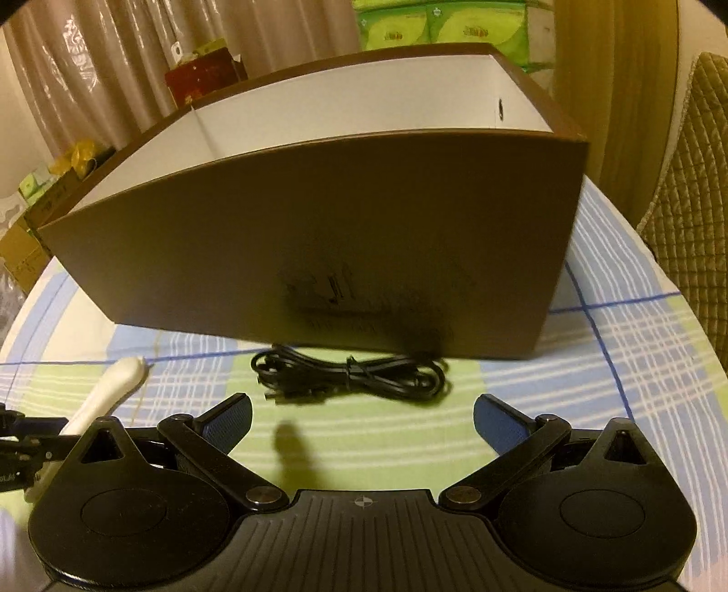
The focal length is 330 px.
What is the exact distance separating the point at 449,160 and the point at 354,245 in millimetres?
49

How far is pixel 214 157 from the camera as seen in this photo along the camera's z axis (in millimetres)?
370

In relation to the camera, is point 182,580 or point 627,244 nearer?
point 182,580

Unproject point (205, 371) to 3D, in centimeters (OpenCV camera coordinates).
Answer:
(-10.2, 3.6, 20.3)

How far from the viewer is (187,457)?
2.68 inches

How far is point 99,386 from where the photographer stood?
7.63 inches

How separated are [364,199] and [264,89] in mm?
290

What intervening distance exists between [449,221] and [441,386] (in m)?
0.084

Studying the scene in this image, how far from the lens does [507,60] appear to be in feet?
0.549

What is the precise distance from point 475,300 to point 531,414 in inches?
2.56

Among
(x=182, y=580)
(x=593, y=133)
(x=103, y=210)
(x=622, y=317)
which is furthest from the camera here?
(x=593, y=133)

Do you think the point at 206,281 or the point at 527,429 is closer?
the point at 527,429

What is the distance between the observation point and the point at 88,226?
0.147 meters

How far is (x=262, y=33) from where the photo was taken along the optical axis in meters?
0.948

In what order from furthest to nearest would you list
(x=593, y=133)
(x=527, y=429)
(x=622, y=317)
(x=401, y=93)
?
1. (x=593, y=133)
2. (x=401, y=93)
3. (x=622, y=317)
4. (x=527, y=429)

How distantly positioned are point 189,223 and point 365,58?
0.805 feet

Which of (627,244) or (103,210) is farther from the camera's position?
(627,244)

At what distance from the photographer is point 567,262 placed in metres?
0.198

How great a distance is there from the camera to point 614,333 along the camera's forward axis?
0.159 metres

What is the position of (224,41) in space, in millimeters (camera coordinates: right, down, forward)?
(-194, -385, 334)

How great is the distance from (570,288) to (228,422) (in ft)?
0.659

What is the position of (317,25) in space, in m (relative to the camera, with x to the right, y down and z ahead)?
(-0.167, -1.076, 0.919)

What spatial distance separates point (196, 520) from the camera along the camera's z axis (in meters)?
0.046
